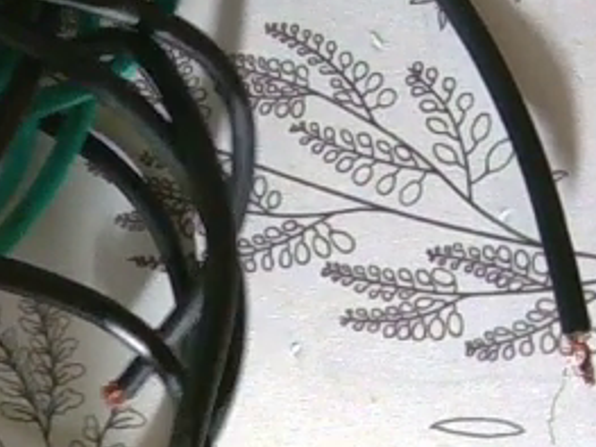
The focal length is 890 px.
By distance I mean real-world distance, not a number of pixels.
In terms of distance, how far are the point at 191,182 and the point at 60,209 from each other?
34mm

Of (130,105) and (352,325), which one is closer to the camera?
(130,105)

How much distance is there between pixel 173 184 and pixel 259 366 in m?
0.027

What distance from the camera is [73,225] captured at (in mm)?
117

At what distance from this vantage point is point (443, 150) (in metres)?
0.114

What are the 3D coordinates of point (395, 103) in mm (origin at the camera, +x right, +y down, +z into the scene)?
(12, -15, 113)

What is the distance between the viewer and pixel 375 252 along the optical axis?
4.57 inches

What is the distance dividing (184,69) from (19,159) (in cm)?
2.4

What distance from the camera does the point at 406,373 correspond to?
11.9 cm

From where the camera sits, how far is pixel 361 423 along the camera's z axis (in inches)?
4.72

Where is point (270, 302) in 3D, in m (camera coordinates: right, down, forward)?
(-0.004, 0.010, 0.118)

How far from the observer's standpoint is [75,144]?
0.107m

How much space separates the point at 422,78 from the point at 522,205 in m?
0.020

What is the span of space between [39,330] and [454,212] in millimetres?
57

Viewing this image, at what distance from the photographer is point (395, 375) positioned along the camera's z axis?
11.9 centimetres

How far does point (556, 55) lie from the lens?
0.111 metres

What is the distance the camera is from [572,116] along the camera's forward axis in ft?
0.369

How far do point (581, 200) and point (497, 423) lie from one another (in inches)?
1.18

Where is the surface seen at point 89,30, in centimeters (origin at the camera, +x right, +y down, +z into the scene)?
(-2.3, -2.1, 9.5)
